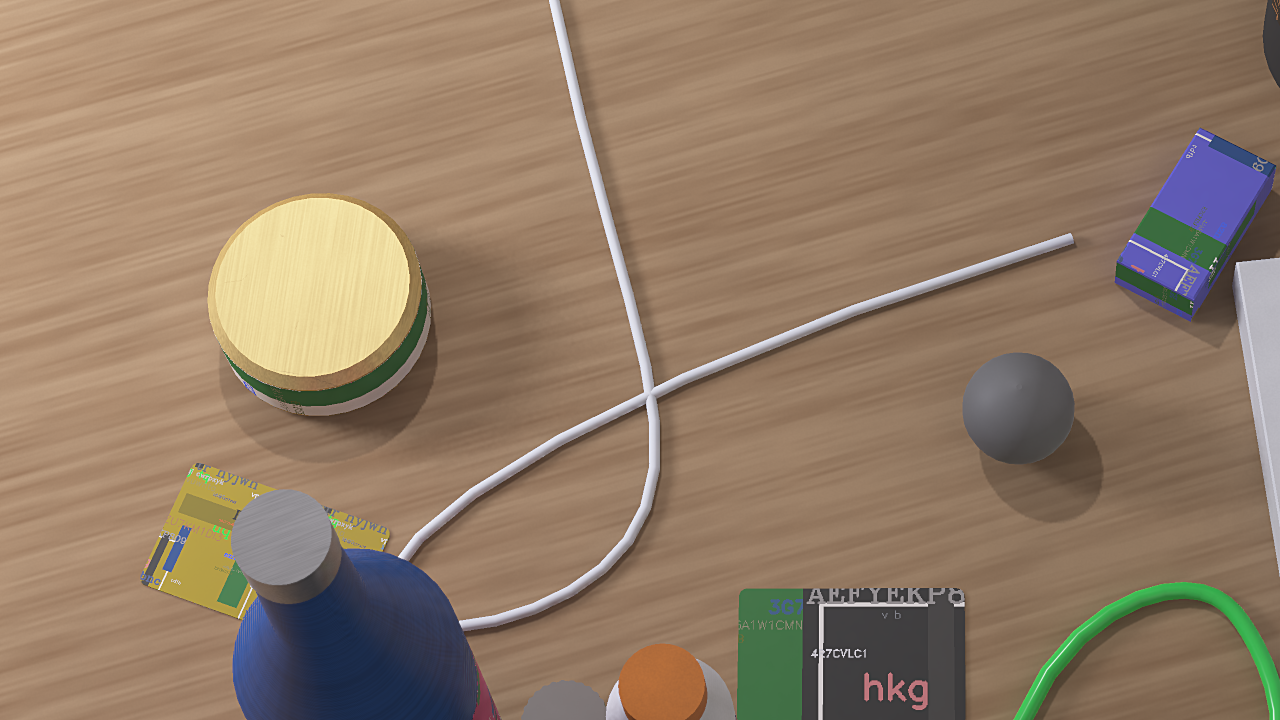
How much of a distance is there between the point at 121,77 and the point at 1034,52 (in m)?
0.38

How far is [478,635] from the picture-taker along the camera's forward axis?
128.6 centimetres

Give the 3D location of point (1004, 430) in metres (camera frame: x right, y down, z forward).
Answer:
(0.137, 0.027, 1.262)

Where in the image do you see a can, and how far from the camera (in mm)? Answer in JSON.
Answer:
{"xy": [320, 304], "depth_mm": 1309}

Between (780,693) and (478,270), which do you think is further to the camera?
(478,270)

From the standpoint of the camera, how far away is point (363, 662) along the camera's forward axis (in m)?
1.04

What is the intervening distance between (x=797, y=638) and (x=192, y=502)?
0.805 feet

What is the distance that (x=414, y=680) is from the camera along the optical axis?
1064 millimetres

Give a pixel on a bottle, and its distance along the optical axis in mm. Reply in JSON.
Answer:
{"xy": [343, 627], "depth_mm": 1026}

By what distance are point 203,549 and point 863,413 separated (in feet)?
0.86

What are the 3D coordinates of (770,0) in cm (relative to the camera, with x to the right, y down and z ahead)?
(5.4, -14.9, 138.4)

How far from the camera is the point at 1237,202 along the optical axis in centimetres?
130.5

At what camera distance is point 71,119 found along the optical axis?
1.39m

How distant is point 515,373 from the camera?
4.358 feet

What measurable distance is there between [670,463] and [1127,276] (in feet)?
0.63

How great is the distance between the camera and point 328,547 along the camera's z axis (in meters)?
0.98

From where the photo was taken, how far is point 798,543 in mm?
1290

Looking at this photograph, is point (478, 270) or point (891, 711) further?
point (478, 270)
